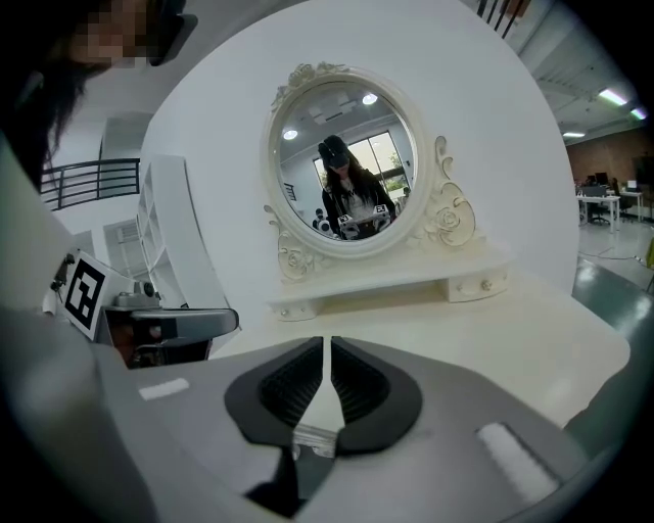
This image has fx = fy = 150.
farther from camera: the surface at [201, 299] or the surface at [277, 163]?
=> surface at [201, 299]
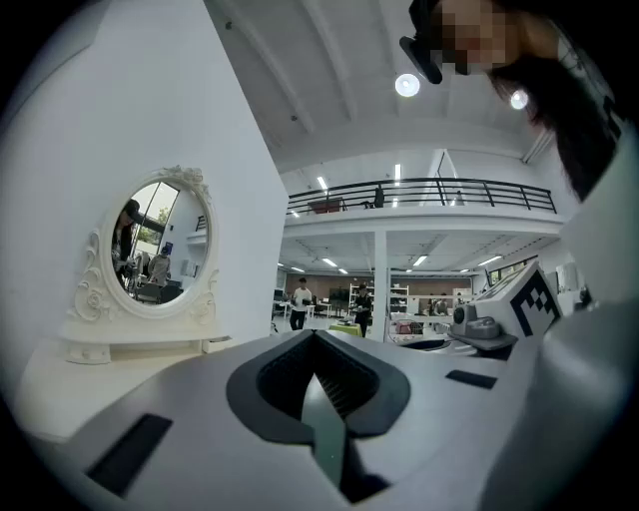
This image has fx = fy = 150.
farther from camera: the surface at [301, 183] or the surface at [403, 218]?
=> surface at [301, 183]
